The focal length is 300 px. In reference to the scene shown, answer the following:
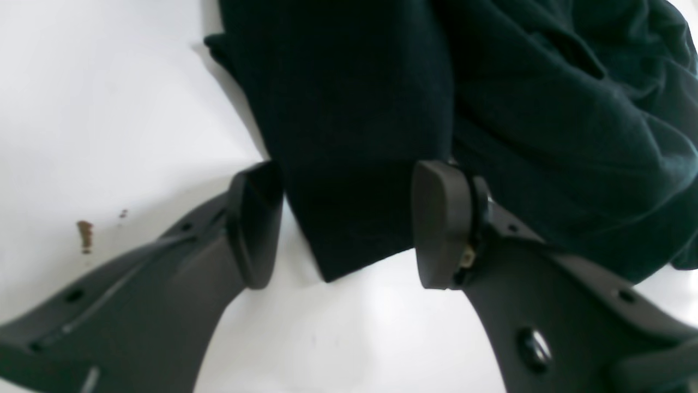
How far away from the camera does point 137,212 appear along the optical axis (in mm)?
94

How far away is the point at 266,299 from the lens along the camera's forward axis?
0.11 metres

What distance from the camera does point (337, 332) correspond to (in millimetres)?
113

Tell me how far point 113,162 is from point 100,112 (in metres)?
0.02

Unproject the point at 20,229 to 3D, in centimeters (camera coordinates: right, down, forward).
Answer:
(-9.4, 0.8, 8.2)

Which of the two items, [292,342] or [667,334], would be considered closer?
[667,334]

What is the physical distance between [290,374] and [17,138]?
112 mm

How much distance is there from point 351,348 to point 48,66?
13.8cm

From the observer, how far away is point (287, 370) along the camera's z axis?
10.5cm

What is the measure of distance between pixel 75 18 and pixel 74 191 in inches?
2.31

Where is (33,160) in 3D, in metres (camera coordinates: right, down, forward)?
(-0.094, -0.012, 0.085)

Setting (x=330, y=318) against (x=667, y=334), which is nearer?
(x=667, y=334)

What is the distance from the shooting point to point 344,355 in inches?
4.41

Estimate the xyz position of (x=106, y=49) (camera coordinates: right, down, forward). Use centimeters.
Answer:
(-8.3, -5.0, 9.7)

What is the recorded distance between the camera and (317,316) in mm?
111

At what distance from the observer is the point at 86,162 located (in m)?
0.09

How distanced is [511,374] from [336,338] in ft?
0.20

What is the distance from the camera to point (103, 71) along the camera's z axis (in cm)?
9.6

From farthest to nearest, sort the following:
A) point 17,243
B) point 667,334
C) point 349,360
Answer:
1. point 349,360
2. point 17,243
3. point 667,334

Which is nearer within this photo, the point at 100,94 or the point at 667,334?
the point at 667,334

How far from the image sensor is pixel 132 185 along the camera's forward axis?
94 millimetres

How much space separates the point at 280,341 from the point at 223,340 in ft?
0.06

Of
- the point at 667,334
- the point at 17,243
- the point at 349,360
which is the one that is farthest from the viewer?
the point at 349,360
